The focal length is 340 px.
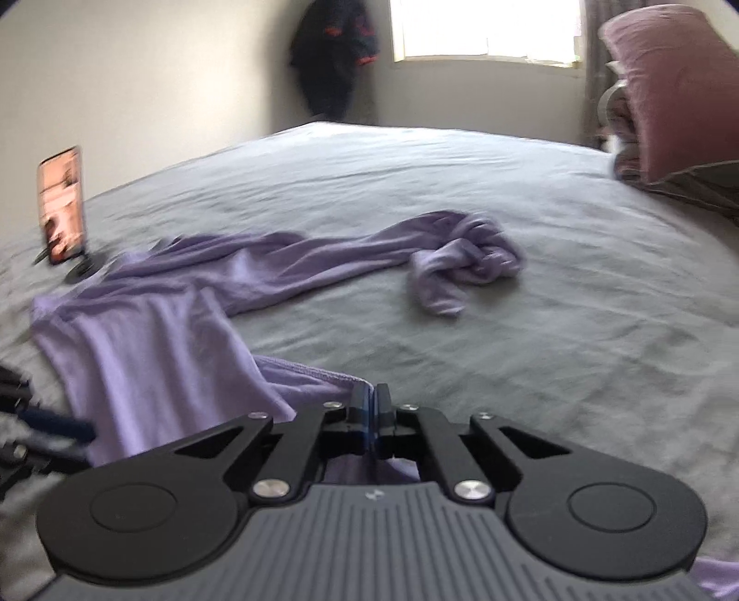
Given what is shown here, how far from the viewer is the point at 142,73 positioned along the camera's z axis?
1.258 metres

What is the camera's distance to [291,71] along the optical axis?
2129mm

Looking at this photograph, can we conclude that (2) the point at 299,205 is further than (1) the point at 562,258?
Yes

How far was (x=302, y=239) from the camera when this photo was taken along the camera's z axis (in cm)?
33.7

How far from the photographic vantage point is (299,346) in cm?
22.2

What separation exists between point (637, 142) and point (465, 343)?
0.817 m

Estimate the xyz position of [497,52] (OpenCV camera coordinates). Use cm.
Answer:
(93.1, -187.3, 189.0)

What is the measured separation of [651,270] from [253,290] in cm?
40.1

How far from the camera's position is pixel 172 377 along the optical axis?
0.195 metres

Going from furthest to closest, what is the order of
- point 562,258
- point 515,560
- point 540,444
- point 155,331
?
1. point 562,258
2. point 155,331
3. point 540,444
4. point 515,560

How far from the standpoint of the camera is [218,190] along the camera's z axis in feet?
2.084

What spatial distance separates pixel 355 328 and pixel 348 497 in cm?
18.5

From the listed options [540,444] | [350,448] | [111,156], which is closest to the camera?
[540,444]

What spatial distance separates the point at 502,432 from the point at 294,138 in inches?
59.91

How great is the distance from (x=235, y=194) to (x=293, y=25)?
94.94 inches

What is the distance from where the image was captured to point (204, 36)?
1.462 meters

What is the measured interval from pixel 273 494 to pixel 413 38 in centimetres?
296.7

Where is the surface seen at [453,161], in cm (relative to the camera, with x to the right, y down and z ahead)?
(18.8, -33.3, 71.9)

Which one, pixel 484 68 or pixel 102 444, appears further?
pixel 484 68

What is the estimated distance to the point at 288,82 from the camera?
2.152 meters

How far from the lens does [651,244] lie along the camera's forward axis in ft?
1.067

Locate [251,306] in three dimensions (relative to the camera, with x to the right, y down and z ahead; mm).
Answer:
(-95, -1, 262)
